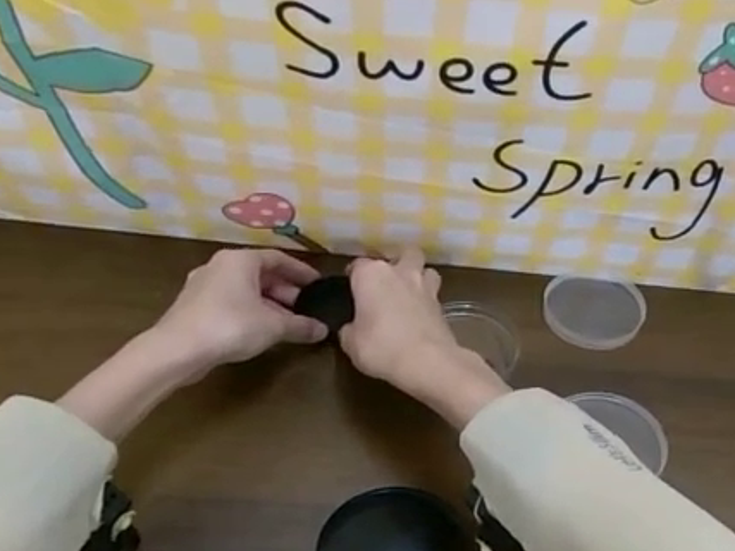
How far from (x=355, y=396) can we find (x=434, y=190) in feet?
0.510

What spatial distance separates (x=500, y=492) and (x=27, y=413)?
0.209m

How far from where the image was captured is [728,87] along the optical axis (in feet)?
1.495

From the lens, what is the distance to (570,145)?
49.8cm

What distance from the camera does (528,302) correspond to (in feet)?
1.993

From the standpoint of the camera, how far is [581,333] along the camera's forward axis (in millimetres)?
588

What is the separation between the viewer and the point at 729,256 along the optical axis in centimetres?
58.0

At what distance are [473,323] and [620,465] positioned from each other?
9.64 inches

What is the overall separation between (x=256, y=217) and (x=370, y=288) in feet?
0.470

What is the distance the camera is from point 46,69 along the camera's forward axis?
20.56 inches

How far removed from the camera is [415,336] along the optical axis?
456 millimetres

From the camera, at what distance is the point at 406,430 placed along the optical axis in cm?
53.0

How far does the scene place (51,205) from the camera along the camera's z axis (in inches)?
25.32

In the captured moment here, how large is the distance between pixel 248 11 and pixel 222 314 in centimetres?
16.8

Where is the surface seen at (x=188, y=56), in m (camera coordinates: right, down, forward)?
(-0.087, -0.120, 0.478)

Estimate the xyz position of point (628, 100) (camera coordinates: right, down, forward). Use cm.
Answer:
(14.3, -10.7, 46.1)

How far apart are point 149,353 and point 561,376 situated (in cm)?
26.8

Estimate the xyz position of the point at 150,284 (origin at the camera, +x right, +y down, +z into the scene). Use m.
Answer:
(-0.147, 0.010, 0.633)
